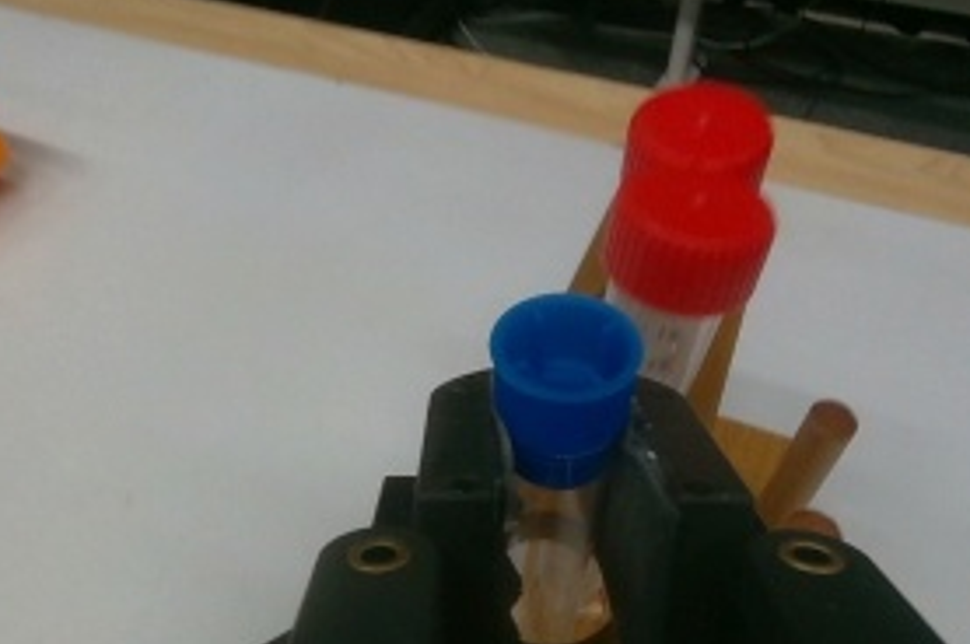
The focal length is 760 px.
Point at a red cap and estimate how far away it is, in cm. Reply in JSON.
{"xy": [691, 236], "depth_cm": 9.1}
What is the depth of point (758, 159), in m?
0.105
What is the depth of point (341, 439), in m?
0.236
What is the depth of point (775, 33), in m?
1.792
